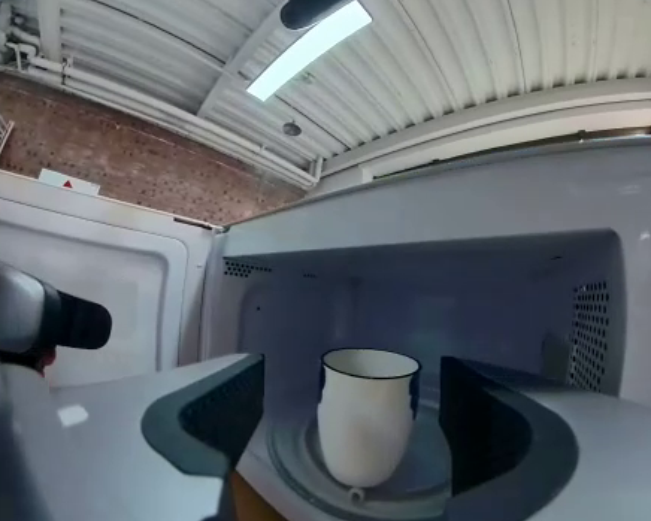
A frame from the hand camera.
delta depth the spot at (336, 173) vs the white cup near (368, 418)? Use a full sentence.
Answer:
The extra depth of the spot at (336, 173) over the white cup near (368, 418) is 3.00 m.
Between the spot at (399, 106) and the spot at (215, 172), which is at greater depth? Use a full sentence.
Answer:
Between the spot at (215, 172) and the spot at (399, 106), the one that lies farther from the camera is the spot at (215, 172).
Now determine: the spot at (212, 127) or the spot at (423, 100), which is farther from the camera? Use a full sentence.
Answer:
Of the spot at (212, 127) and the spot at (423, 100), the one farther from the camera is the spot at (212, 127).
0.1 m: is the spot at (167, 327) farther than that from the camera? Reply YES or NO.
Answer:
YES
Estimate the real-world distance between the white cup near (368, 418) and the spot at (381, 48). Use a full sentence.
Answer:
Taking depth into account, the white cup near (368, 418) and the spot at (381, 48) are 2.25 m apart.
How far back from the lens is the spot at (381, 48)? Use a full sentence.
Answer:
Along the camera's viewing axis, the spot at (381, 48) is 1.38 m out.
